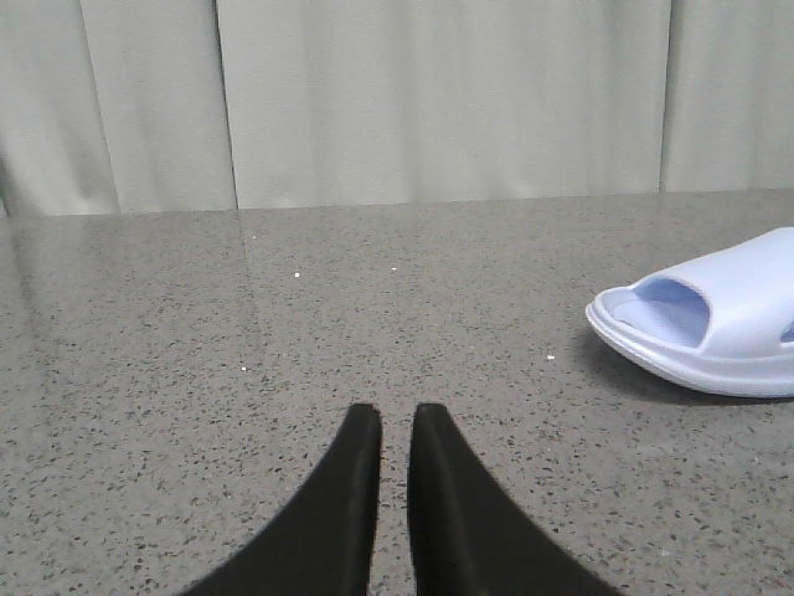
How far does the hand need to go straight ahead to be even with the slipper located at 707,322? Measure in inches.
6.9 in along the approach axis.
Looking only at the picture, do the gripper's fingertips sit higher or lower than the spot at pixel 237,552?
In the picture, the gripper's fingertips appear higher than the spot at pixel 237,552.
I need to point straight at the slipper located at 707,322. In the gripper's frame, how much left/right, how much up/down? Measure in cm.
Move the gripper 15.5 cm right and 5.6 cm down.
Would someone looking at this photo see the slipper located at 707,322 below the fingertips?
No.
